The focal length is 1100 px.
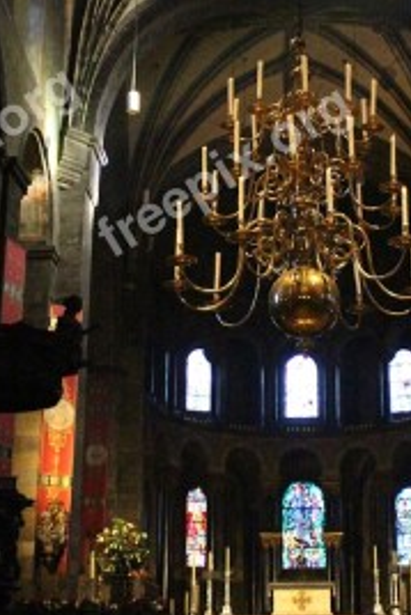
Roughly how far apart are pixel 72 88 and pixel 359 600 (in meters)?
19.7

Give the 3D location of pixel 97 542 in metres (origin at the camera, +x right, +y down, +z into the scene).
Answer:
(-1.88, 4.12, 19.81)

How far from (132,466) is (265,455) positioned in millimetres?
7777

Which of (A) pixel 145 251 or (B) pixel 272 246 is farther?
(A) pixel 145 251

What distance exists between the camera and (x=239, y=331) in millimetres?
35455

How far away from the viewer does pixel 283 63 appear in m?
26.8

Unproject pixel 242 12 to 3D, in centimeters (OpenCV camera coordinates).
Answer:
(74, -601, 2212)

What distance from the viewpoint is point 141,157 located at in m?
27.0

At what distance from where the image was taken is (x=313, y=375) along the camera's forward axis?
3552 centimetres

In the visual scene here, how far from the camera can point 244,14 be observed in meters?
22.2

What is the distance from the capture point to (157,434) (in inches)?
1246

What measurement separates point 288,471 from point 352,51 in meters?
14.8

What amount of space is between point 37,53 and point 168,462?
1640cm

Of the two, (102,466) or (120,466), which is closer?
(102,466)

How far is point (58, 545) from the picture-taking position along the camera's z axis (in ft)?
56.1

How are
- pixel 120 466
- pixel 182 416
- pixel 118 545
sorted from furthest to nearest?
pixel 182 416
pixel 120 466
pixel 118 545

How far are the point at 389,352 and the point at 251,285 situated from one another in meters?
5.19

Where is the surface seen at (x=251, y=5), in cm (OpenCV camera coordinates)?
(93, -614, 2207)

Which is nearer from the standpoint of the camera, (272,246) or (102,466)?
(272,246)

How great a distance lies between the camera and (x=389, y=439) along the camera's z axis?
110 ft

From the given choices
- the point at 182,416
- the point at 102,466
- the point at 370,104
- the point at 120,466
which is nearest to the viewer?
the point at 370,104

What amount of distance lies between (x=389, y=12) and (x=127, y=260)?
1021 cm

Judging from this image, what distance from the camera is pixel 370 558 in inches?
1306
